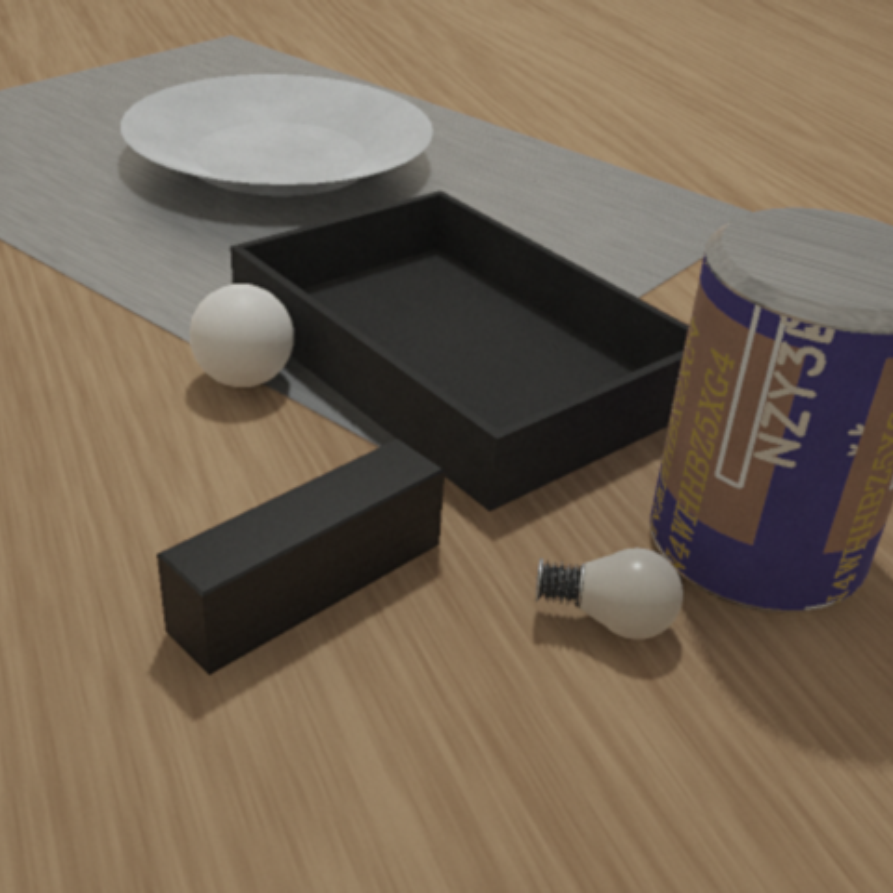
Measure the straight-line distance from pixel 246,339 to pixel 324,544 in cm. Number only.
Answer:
11.9
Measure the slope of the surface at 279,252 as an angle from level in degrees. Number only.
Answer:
90
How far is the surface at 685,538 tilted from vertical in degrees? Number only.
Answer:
0
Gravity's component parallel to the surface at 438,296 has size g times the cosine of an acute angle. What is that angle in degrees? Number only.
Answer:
90
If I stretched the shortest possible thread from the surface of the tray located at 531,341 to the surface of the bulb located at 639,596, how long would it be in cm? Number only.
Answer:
4.4
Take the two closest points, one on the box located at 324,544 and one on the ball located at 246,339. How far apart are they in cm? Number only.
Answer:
8.2
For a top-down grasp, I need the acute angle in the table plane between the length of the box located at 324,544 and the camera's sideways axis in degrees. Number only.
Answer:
43
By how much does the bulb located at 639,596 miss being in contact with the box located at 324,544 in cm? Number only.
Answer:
3.8
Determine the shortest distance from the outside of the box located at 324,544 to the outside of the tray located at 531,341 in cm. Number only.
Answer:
2.5
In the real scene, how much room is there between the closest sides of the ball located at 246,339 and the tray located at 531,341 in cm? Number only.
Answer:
0.5
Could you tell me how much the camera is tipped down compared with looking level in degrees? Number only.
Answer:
35
